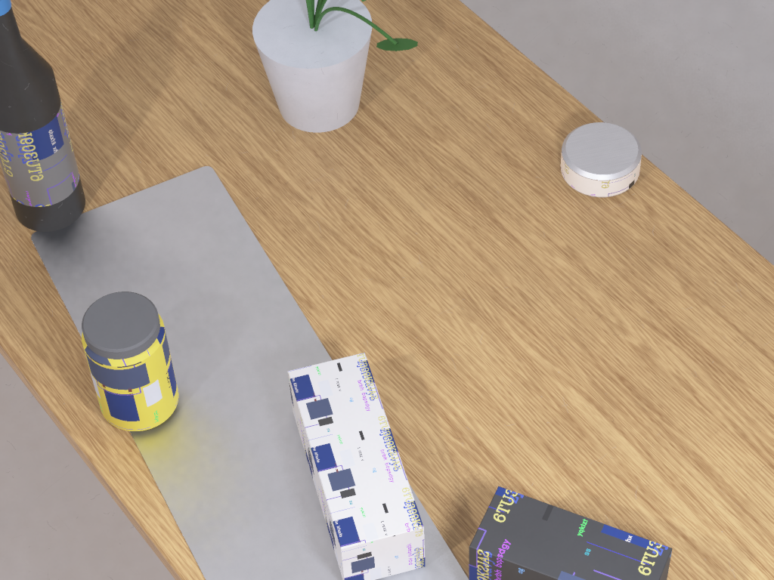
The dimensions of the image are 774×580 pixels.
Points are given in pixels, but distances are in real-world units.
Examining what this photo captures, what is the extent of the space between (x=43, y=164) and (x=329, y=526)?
493 mm

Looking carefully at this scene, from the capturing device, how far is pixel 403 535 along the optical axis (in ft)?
5.079

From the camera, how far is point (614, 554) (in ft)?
4.889

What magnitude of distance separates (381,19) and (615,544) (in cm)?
80.7

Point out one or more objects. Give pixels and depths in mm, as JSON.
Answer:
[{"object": "jar", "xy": [129, 361], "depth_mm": 1617}]

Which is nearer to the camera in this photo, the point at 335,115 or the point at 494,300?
the point at 494,300

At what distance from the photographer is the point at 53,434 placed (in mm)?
2564

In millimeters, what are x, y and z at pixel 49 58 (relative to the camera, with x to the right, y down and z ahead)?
(-392, -269, 2044)

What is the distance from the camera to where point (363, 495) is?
1569 millimetres

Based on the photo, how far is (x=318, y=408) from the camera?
163.1 centimetres

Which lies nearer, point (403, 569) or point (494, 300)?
point (403, 569)

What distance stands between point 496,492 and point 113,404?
0.386 metres

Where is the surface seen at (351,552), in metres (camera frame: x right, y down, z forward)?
(-0.032, 0.231, 1.545)

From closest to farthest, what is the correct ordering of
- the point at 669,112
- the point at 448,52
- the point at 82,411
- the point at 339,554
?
the point at 339,554, the point at 82,411, the point at 448,52, the point at 669,112

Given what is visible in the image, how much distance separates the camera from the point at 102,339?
1612 millimetres

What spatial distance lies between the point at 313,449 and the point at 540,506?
219mm

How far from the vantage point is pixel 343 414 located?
162.6 centimetres

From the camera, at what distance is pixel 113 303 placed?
5.375 feet
